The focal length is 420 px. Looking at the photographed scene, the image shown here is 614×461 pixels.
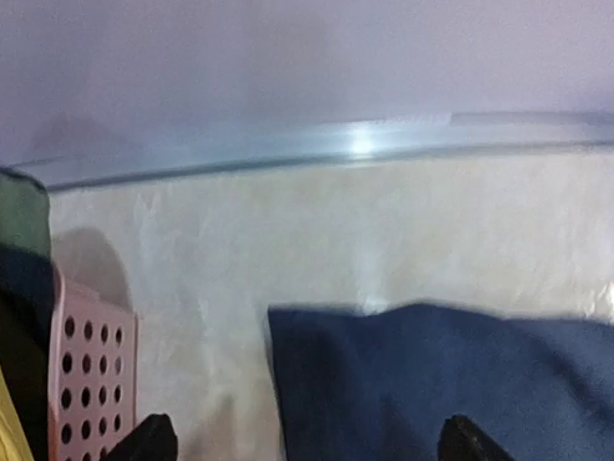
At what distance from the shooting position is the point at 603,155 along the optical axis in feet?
0.727

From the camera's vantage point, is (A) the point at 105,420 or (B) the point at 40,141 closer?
(A) the point at 105,420

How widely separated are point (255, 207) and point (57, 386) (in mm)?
138

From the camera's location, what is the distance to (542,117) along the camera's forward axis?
9.16 inches

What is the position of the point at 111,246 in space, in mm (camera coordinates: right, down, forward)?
(-115, 10, 231)

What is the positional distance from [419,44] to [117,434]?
0.786 ft

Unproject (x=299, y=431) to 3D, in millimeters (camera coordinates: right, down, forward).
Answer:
(-4, 99, 193)

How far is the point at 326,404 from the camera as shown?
7.71 inches

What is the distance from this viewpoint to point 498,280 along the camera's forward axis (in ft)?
0.677

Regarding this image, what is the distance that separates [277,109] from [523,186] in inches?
5.87

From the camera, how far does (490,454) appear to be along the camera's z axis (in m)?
0.072

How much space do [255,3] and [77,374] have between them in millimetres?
172

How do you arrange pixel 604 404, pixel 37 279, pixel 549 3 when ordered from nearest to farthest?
pixel 37 279 < pixel 549 3 < pixel 604 404

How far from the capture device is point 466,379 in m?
0.193

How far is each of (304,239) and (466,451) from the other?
0.503 ft

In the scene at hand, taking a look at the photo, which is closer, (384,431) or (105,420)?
(105,420)

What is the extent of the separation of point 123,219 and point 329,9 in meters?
0.164

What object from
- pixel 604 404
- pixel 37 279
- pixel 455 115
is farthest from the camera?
pixel 455 115

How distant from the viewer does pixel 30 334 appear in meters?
0.125

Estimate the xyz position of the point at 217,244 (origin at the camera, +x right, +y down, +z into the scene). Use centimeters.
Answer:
(-4.8, 0.8, 22.6)

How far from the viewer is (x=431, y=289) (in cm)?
20.9

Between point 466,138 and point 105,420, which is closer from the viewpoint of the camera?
point 105,420

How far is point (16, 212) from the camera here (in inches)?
5.15
